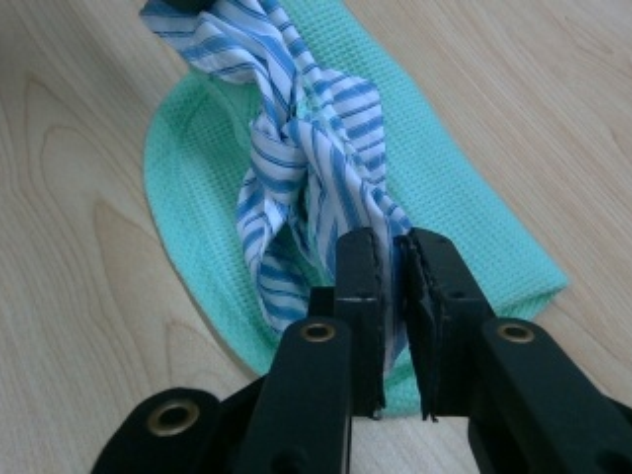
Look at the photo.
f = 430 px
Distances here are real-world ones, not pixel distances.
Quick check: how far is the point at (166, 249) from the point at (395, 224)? About 9.9 cm apart.
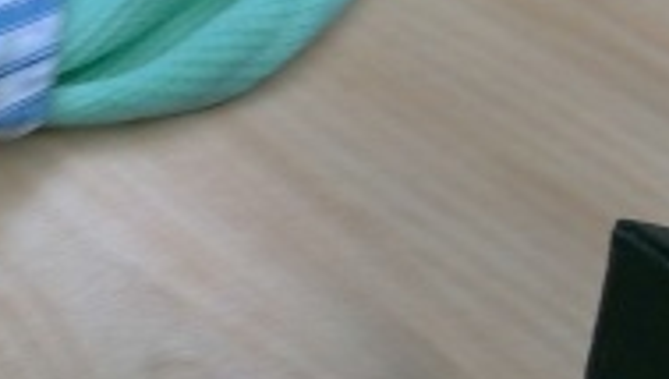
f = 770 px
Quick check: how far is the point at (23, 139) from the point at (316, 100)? About 5.6 cm apart.
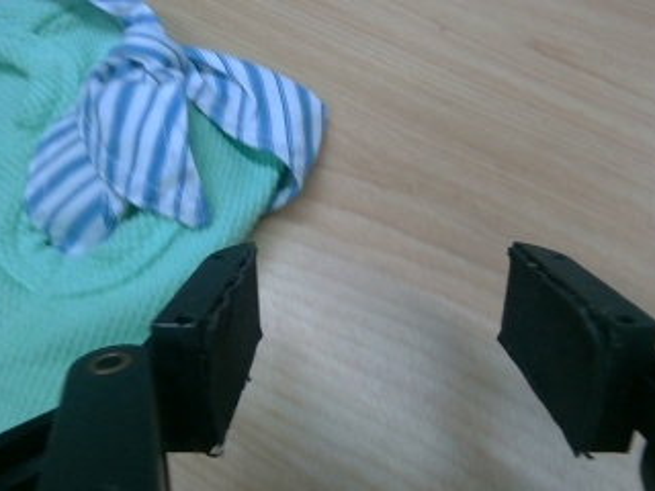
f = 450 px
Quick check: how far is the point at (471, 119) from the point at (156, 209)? About 11.2 cm apart.
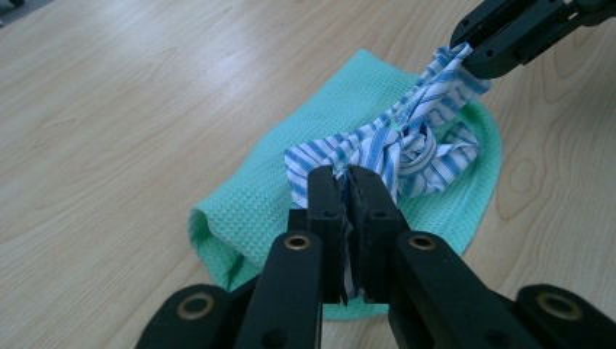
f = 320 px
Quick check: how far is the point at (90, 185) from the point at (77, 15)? About 22.5 cm apart.
